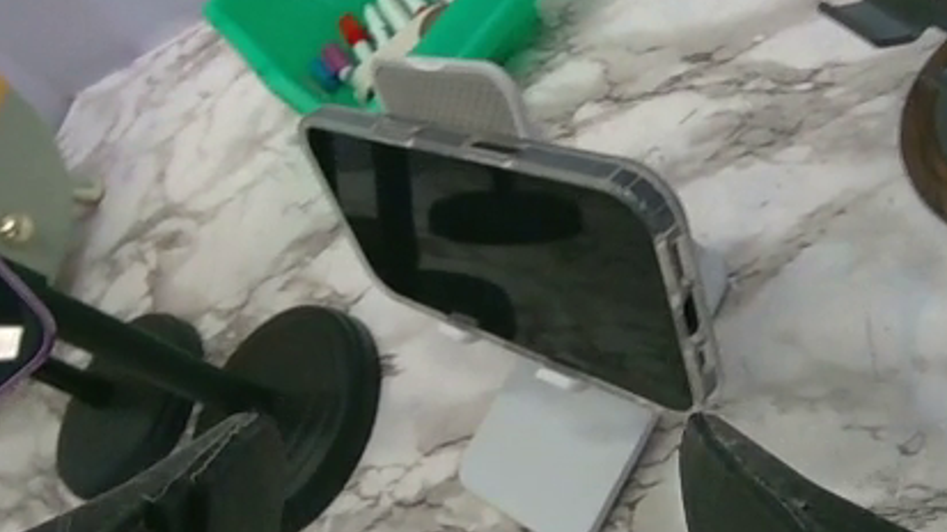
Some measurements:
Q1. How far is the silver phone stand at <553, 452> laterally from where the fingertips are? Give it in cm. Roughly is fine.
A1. right 2

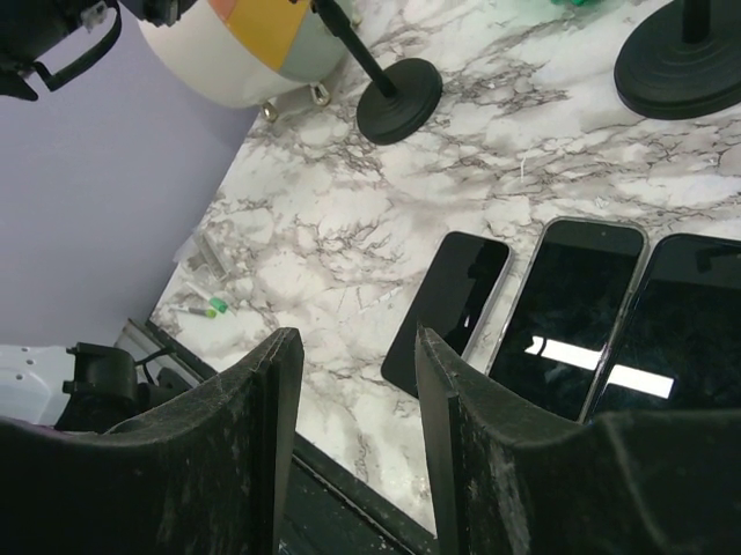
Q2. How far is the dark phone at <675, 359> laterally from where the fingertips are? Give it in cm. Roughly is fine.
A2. right 18

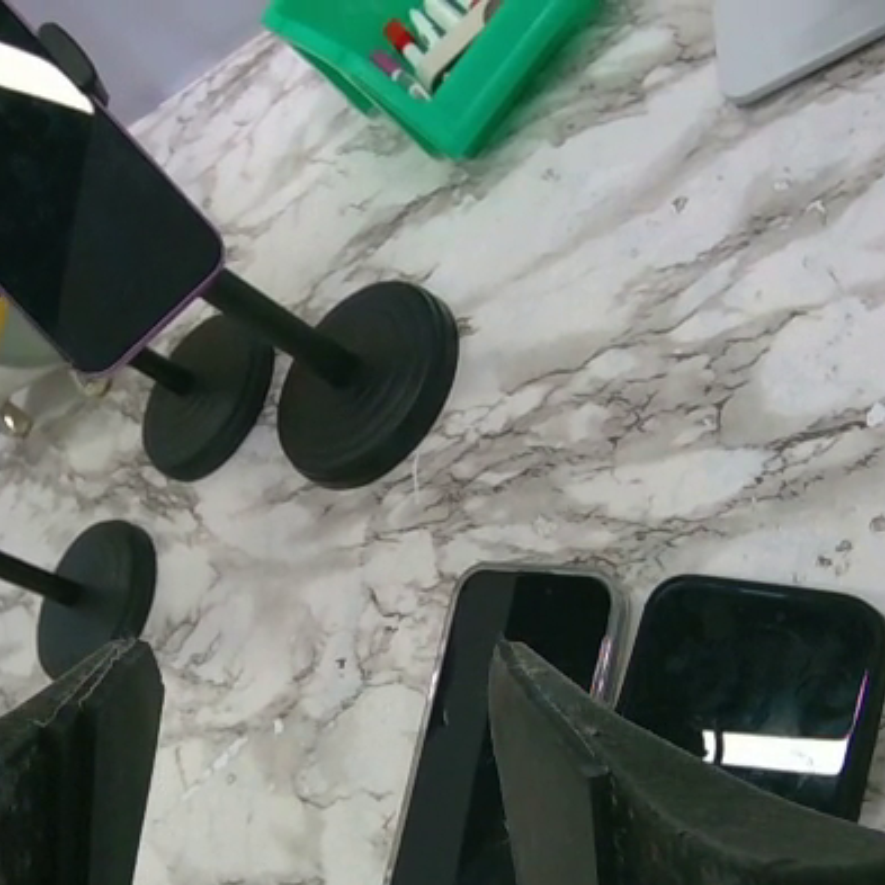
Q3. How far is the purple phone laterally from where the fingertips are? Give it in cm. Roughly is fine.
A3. left 11

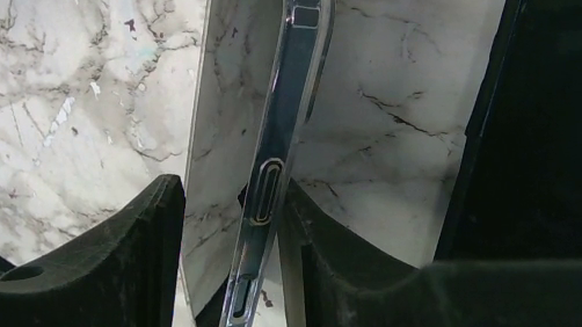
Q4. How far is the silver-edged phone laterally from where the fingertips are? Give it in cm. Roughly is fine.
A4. right 1

